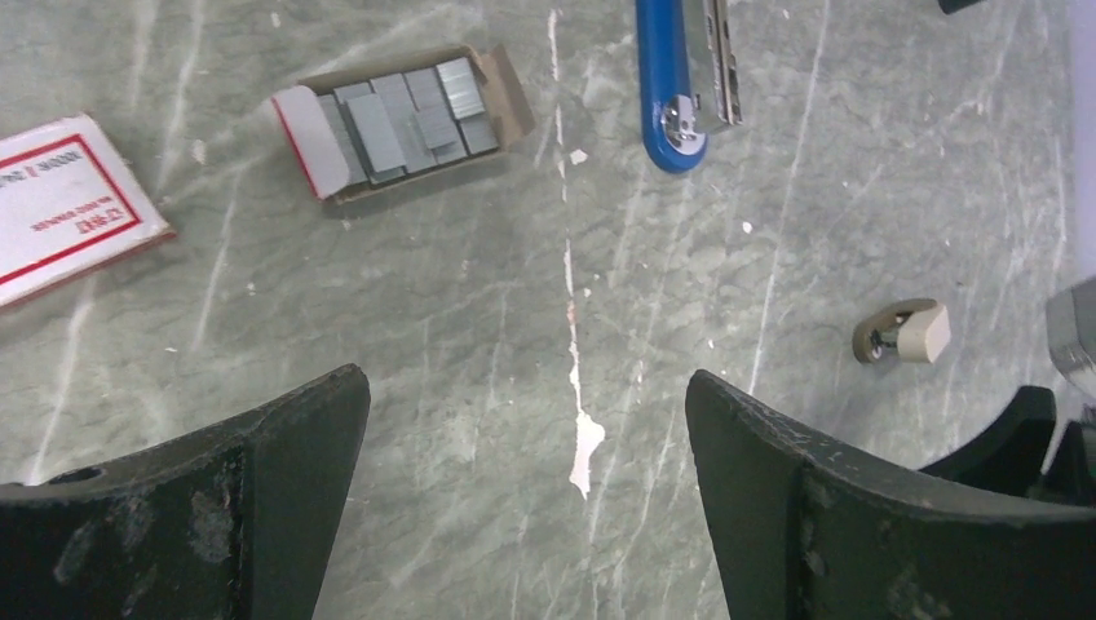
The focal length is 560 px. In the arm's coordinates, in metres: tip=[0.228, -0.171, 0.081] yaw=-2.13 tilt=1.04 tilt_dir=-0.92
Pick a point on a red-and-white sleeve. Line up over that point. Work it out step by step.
Red-and-white sleeve: pixel (65, 207)
Spot straight below the gripper: (428, 367)
Gap right in the picture ≈ -0.108 m
Gap up in the picture ≈ 0.043 m
Picture right, in the arm's axes = (cos(yaw), sin(yaw)) = (cos(-2.13), sin(-2.13)) = (-0.531, -0.848)
Picture up, in the arm's axes = (-sin(yaw), cos(yaw)) = (0.848, -0.531)
Move = gap right × picture right + gap up × picture up = -0.108 × (-0.531, -0.848) + 0.043 × (0.848, -0.531) = (0.094, 0.069) m
New position = tip + move = (0.228, -0.171) + (0.094, 0.069) = (0.322, -0.102) m
Length of the move = √(0.094² + 0.069²) = 0.117 m
Lined up before moving (within 0.02 m)? 0.117 ≥ 0.02, so no
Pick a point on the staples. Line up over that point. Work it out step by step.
Staples: pixel (403, 119)
Spot straight below the gripper: (428, 367)
Gap right in the picture ≈ -0.016 m
Gap up in the picture ≈ 0.090 m
Picture right, in the arm's axes = (cos(yaw), sin(yaw)) = (cos(-2.13), sin(-2.13)) = (-0.531, -0.848)
Picture up, in the arm's axes = (-sin(yaw), cos(yaw)) = (0.848, -0.531)
Move = gap right × picture right + gap up × picture up = -0.016 × (-0.531, -0.848) + 0.090 × (0.848, -0.531) = (0.085, -0.034) m
New position = tip + move = (0.228, -0.171) + (0.085, -0.034) = (0.313, -0.205) m
Length of the move = √(0.085² + (-0.034)²) = 0.092 m
Lined up before moving (within 0.02 m)? 0.092 ≥ 0.02, so no
